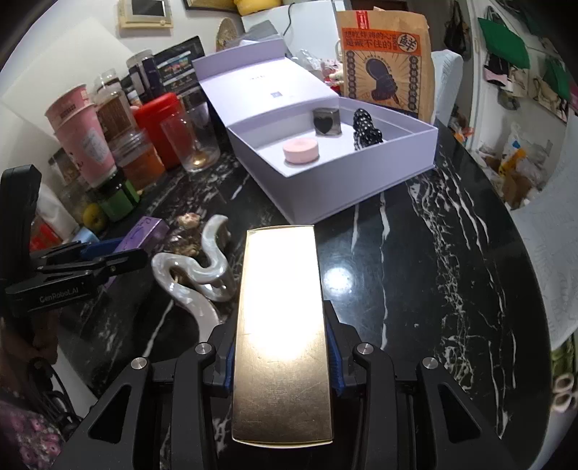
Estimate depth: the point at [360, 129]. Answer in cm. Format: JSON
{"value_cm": 25.7}
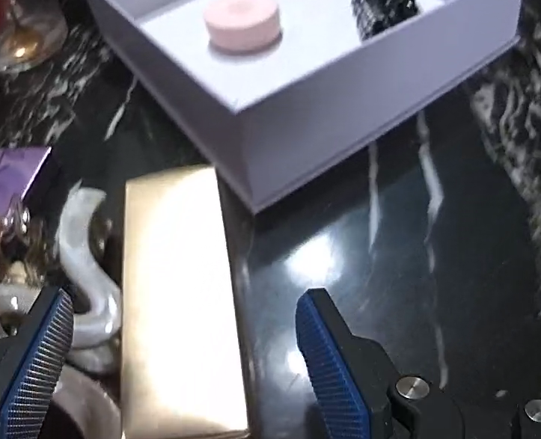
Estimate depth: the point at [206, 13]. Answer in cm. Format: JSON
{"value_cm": 27.9}
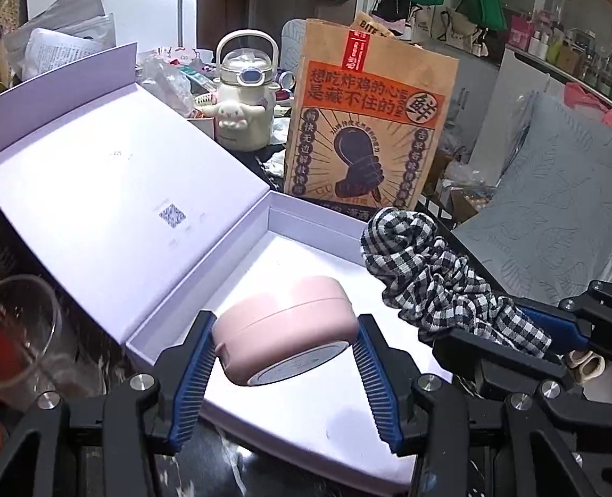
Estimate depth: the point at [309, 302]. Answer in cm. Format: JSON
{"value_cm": 9.8}
